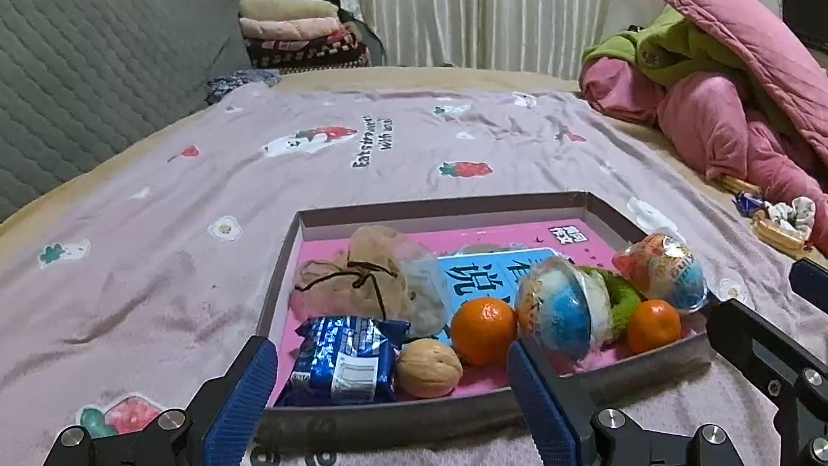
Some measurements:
If a card slides sideways across the lens and the blue snack packet at pixel 345,362 is still visible after the orange at pixel 485,323 is hidden, which side did the card come from, right or left? Answer: Right.
Sorting the blue snack packet at pixel 345,362 and the orange at pixel 485,323 by pixel x in ascending order, which comes first, the orange at pixel 485,323 or the blue snack packet at pixel 345,362? Answer: The blue snack packet.
